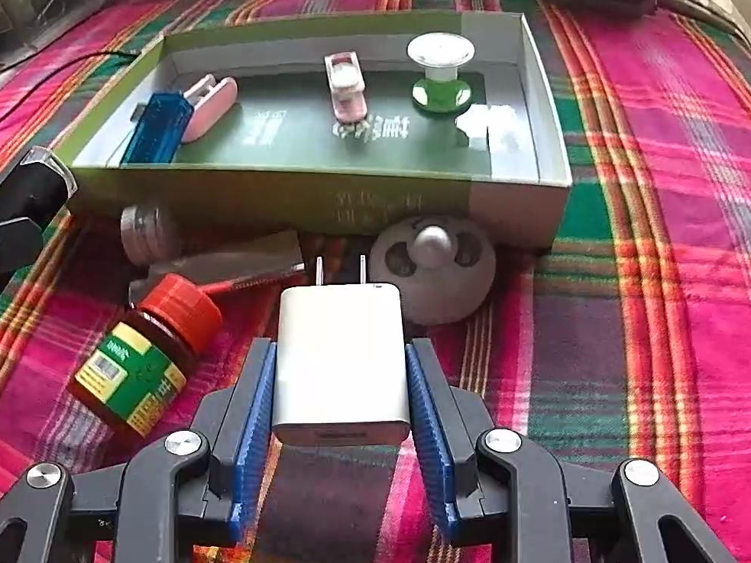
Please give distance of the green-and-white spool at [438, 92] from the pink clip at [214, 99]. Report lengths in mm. 127
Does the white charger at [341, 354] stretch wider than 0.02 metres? yes
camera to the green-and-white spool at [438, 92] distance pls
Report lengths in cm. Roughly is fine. 24
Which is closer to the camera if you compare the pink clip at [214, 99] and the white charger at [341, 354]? white charger
